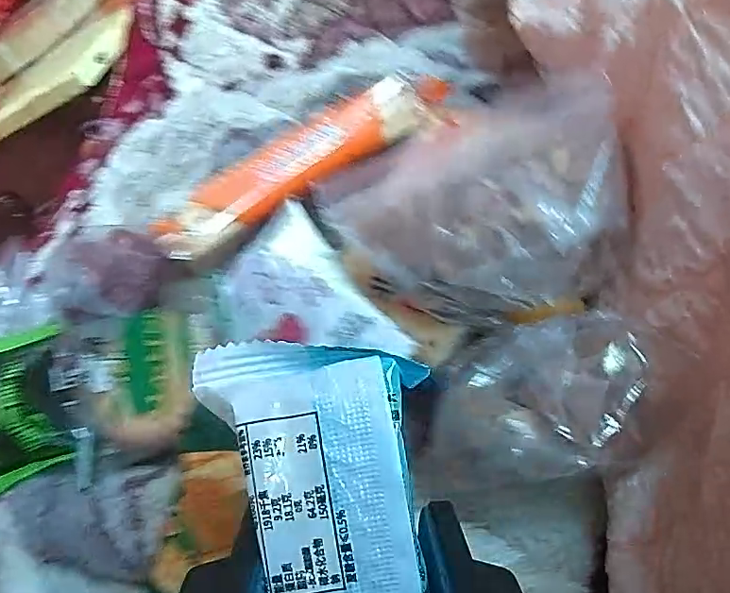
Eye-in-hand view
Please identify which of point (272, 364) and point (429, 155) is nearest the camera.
point (272, 364)
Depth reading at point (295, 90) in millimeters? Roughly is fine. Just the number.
314
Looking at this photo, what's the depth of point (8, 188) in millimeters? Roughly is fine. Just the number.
671
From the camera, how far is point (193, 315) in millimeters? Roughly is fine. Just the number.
186
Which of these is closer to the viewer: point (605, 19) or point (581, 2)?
point (605, 19)
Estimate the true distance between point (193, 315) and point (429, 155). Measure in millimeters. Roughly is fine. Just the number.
91
